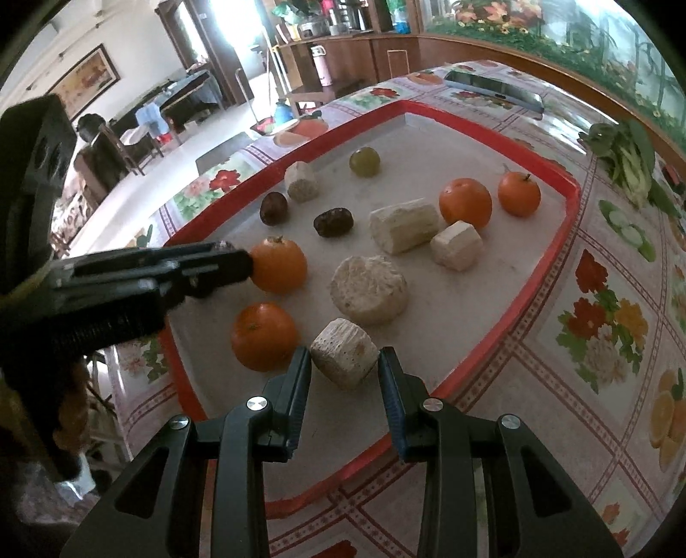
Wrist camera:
Operator: Which object lies further away from the lens, the red-rimmed tray or the white chunk near (344, 353)?
[A] the white chunk
[B] the red-rimmed tray
Robot: [B]
Operator: Could you tell me the width of the white chunk near (344, 353)? No need to be exact.
Robot: 3 cm
Operator: Using depth, how far is the pale fruit chunk near (455, 247) from the white chunk near (344, 353)?
[A] 12 cm
[B] 8 cm
[C] 5 cm
Robot: [B]
Operator: Checking: how far is the pale fruit chunk near (455, 247) from my camera right now?
[A] 22 cm
[B] 13 cm
Robot: [B]
